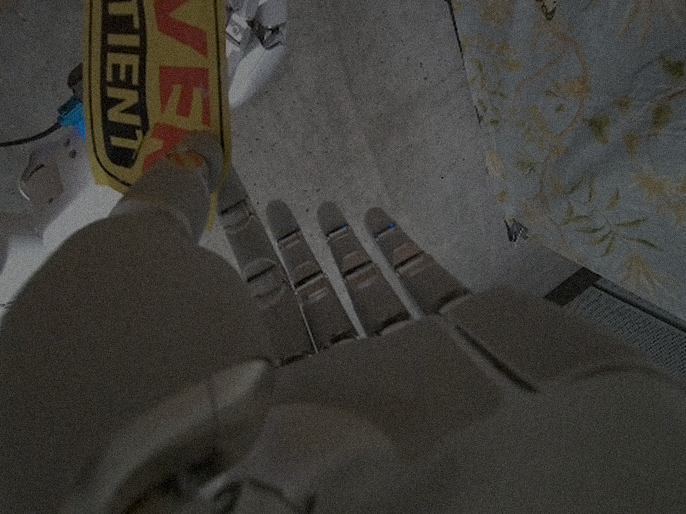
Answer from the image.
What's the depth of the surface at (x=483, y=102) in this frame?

754 millimetres

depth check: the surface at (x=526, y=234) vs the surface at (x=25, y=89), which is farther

The surface at (x=526, y=234)

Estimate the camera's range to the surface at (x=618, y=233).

640 millimetres

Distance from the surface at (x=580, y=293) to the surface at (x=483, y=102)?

1060 millimetres

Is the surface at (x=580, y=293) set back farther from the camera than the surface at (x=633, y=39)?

Yes

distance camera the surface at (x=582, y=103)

569 millimetres

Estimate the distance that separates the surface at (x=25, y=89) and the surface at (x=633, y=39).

939 millimetres

